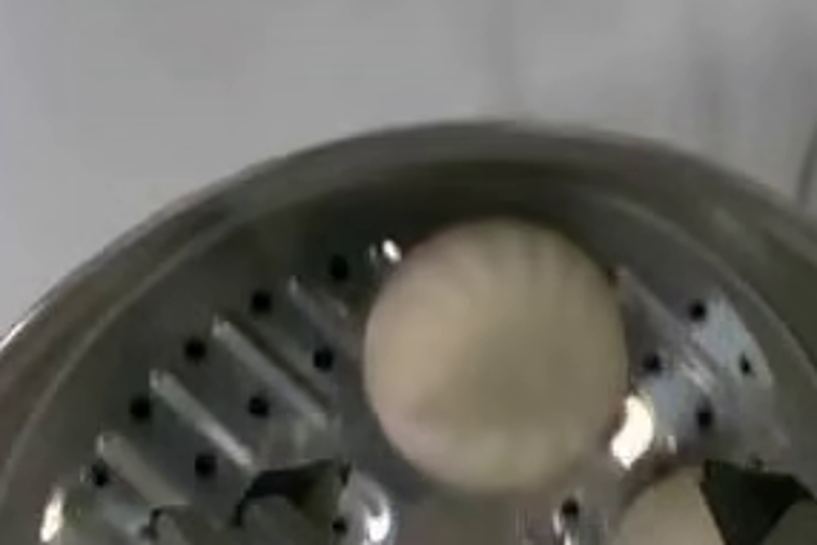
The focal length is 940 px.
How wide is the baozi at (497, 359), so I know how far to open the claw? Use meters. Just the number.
0.073
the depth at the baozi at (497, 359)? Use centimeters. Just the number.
24.6
